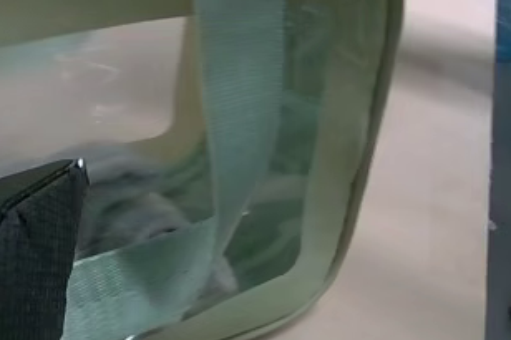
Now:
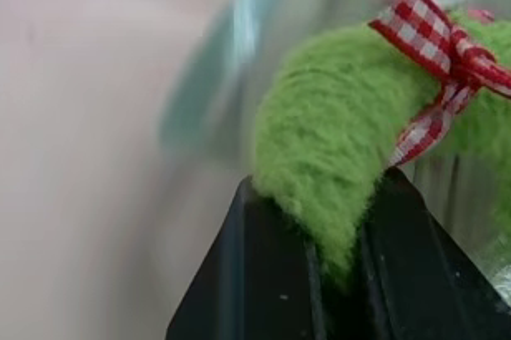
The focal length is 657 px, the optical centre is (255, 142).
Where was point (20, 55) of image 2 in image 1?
out of view
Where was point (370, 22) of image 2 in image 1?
moved
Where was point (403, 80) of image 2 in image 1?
moved
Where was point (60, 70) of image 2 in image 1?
out of view
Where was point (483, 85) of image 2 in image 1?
moved
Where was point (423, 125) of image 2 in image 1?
out of view
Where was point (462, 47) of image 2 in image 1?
moved
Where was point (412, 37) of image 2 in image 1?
moved
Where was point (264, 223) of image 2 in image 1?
on the gripper
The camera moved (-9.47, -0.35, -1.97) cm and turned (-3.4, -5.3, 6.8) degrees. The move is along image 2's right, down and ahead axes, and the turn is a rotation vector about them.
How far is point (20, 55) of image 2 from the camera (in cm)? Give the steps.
In image 1: out of view, so can't triangulate
Estimated depth ≈ 39.0 cm
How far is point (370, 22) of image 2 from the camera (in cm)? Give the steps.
In image 1: it moved, so can't triangulate
Estimated depth ≈ 8.3 cm
